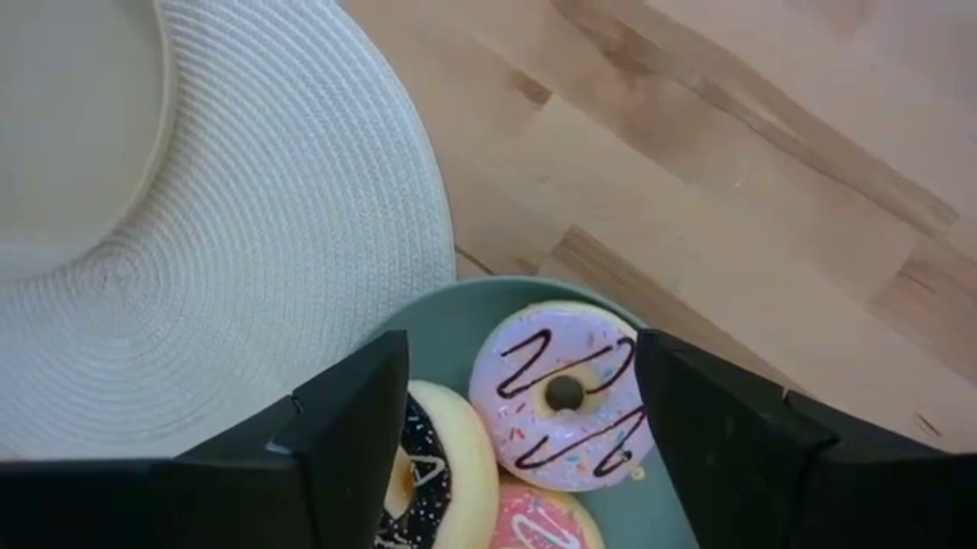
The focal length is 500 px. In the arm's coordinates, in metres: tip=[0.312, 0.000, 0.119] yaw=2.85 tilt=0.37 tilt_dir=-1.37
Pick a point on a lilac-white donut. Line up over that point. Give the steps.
Lilac-white donut: pixel (554, 397)
Going straight down, the gripper lands at: (555, 311)
Error right in the image ≈ 0.000 m
Error up in the image ≈ -0.035 m
Image right, in the arm's axes = (cos(yaw), sin(yaw)) = (cos(2.85), sin(2.85)) = (-0.958, 0.287)
Image up, in the arm's axes = (-sin(yaw), cos(yaw)) = (-0.287, -0.958)
Move = error right · image right + error up · image up = 0.000 · (-0.958, 0.287) + (-0.035) · (-0.287, -0.958) = (0.010, 0.034) m
Goal = tip + move = (0.312, 0.000) + (0.010, 0.034) = (0.322, 0.034) m
Distance to move = √(0.010² + 0.034²) = 0.035 m
Lined up before moving (within 0.02 m)? 0.035 ≥ 0.02, so no
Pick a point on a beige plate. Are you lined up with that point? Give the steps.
Beige plate: pixel (86, 60)
Going straight down, the gripper lands at: (555, 311)
Error right in the image ≈ -0.241 m
Error up in the image ≈ 0.123 m
Image right, in the arm's axes = (cos(yaw), sin(yaw)) = (cos(2.85), sin(2.85)) = (-0.958, 0.287)
Image up, in the arm's axes = (-sin(yaw), cos(yaw)) = (-0.287, -0.958)
Move = error right · image right + error up · image up = -0.241 · (-0.958, 0.287) + 0.123 · (-0.287, -0.958) = (0.196, -0.187) m
Goal = tip + move = (0.312, 0.000) + (0.196, -0.187) = (0.508, -0.187) m
Distance to move = √(0.196² + (-0.187)²) = 0.271 m
Lined up (within 0.02 m)? 0.271 ≥ 0.02, so no
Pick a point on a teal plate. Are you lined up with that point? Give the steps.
Teal plate: pixel (449, 321)
Going straight down, the gripper lands at: (555, 311)
Error right in the image ≈ -0.049 m
Error up in the image ≈ -0.007 m
Image right, in the arm's axes = (cos(yaw), sin(yaw)) = (cos(2.85), sin(2.85)) = (-0.958, 0.287)
Image up, in the arm's axes = (-sin(yaw), cos(yaw)) = (-0.287, -0.958)
Move = error right · image right + error up · image up = -0.049 · (-0.958, 0.287) + (-0.007) · (-0.287, -0.958) = (0.049, -0.007) m
Goal = tip + move = (0.312, 0.000) + (0.049, -0.007) = (0.361, -0.007) m
Distance to move = √(0.049² + (-0.007)²) = 0.049 m
Lined up (within 0.02 m)? 0.049 ≥ 0.02, so no
